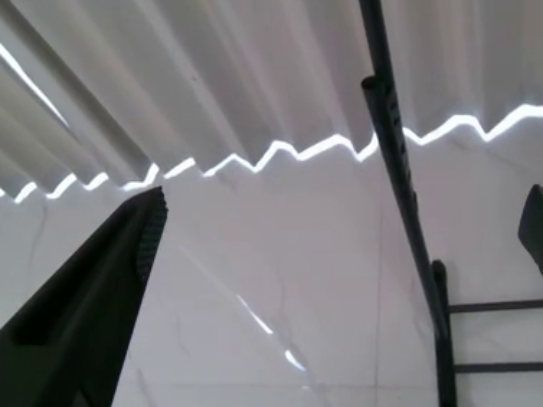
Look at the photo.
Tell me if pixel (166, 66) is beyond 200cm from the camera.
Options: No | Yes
No
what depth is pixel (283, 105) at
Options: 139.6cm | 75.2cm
139.6cm
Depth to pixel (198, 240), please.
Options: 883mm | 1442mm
1442mm
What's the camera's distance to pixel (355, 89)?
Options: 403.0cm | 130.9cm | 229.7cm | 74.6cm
130.9cm
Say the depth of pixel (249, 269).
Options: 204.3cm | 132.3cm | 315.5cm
132.3cm
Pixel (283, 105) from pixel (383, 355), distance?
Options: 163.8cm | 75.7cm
75.7cm
